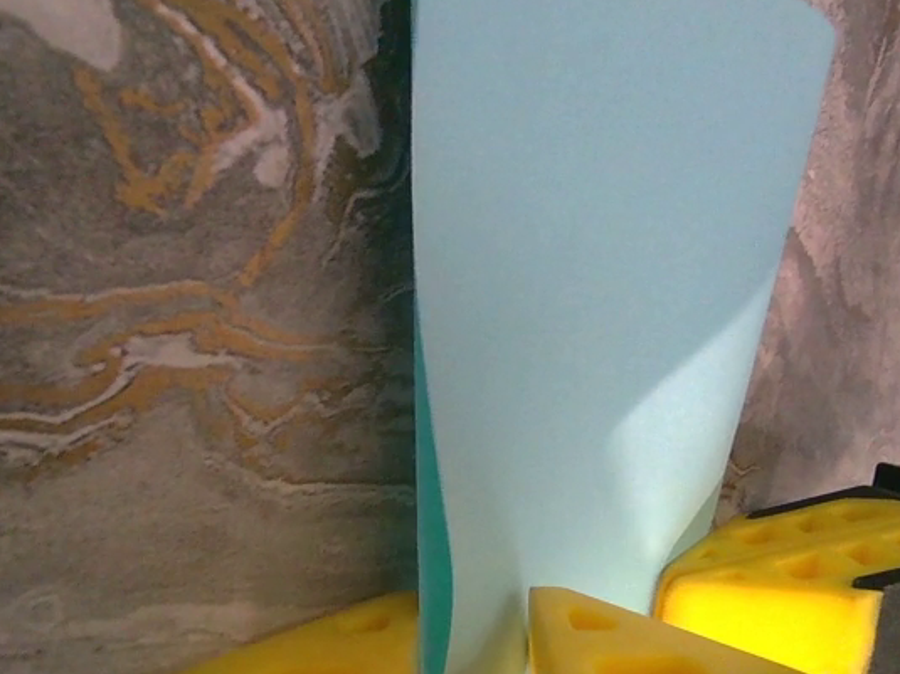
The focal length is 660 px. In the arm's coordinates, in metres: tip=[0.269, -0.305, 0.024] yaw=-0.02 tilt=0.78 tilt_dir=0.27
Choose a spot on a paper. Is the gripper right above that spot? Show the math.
Paper: pixel (609, 274)
Where the gripper would land: (441, 602)
Gap right in the image ≈ 0.033 m
Gap up in the image ≈ 0.046 m
Image right, in the arm's axes = (cos(yaw), sin(yaw)) = (cos(-0.02), sin(-0.02)) = (1.000, -0.020)
Image up, in the arm's axes = (-sin(yaw), cos(yaw)) = (0.020, 1.000)
Move = gap right * image right + gap up * image up = 0.033 * (1.000, -0.020) + 0.046 * (0.020, 1.000) = (0.034, 0.045) m
New position = tip + move = (0.269, -0.305) + (0.034, 0.045) = (0.303, -0.260) m
Distance to move = sqrt(0.034^2 + 0.045^2) = 0.056 m
Lined up (within 0.02 m)? 0.056 >= 0.02, so no
